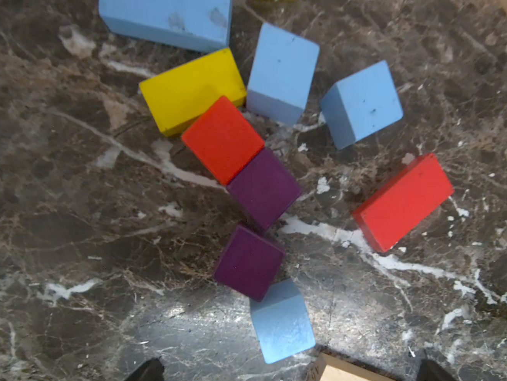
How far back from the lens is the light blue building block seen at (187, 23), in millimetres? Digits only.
130
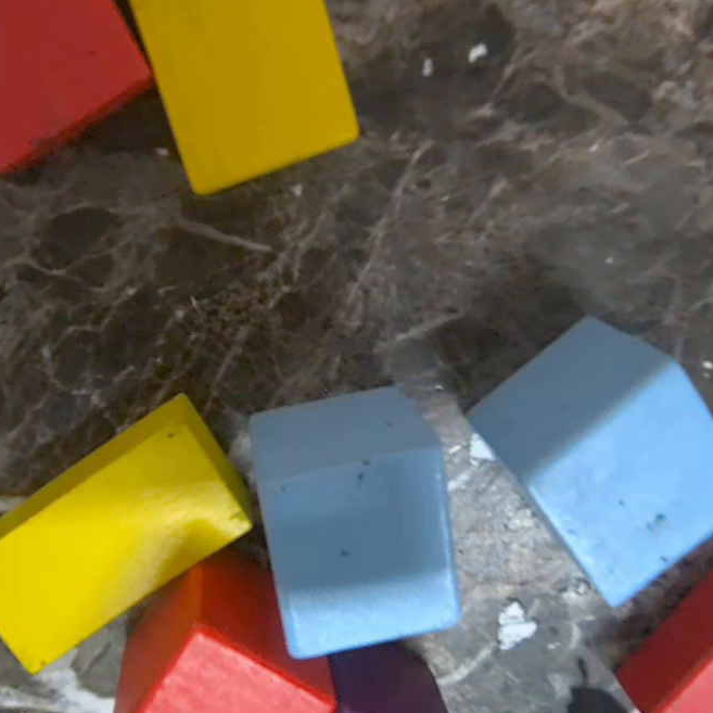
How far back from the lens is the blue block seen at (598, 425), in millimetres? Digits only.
114
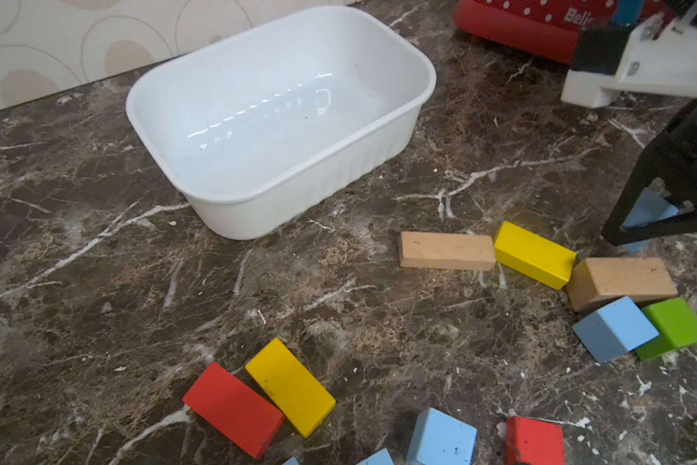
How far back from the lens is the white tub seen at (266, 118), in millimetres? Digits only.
353
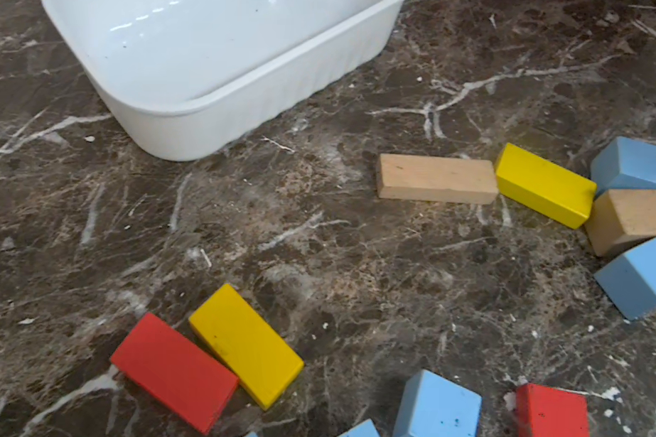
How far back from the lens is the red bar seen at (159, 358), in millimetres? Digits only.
243
